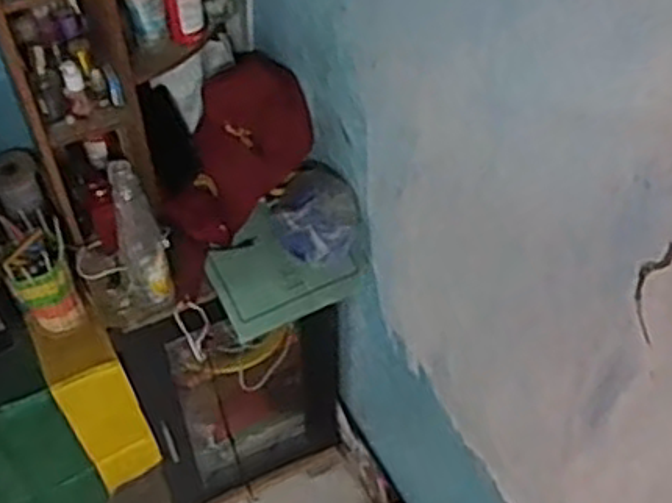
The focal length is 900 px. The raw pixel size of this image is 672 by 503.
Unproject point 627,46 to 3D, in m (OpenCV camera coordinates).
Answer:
(0.224, -0.158, 0.696)

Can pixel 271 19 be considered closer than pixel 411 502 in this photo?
Yes

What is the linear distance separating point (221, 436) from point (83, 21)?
2.838ft

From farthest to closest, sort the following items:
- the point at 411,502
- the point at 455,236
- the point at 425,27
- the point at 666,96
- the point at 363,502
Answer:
the point at 363,502
the point at 411,502
the point at 455,236
the point at 425,27
the point at 666,96

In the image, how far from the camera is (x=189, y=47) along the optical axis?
1325 mm

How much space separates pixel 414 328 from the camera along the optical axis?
1.343 meters

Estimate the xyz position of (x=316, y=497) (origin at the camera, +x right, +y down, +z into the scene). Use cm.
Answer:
(-4.2, 52.7, 193.0)

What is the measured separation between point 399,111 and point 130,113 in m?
0.424

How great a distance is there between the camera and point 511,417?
1.136m

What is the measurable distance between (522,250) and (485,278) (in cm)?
11.9

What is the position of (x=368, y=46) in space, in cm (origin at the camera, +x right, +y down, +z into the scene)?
(4.0, -25.7, 112.8)

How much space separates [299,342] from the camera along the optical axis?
1.706 meters

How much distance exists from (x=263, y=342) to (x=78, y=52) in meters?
0.642

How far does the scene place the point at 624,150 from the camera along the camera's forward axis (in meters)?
0.744

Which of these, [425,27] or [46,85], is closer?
[425,27]

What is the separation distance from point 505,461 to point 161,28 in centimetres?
77.0

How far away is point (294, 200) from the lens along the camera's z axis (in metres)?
1.419

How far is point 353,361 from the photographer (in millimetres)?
1714

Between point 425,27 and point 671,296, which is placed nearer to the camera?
point 671,296

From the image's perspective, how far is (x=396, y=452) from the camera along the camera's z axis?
1.664 meters

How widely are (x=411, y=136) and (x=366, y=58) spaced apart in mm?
125

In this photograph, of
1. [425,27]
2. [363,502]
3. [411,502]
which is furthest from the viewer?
[363,502]

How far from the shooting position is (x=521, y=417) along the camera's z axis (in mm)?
1103
